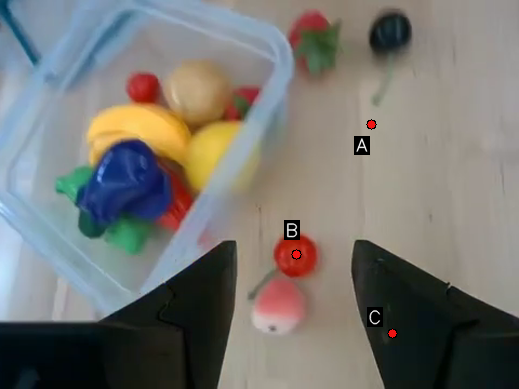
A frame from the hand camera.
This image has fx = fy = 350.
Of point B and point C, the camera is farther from point B.
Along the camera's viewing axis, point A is 8.7 in out.
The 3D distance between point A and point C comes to 6.5 in.
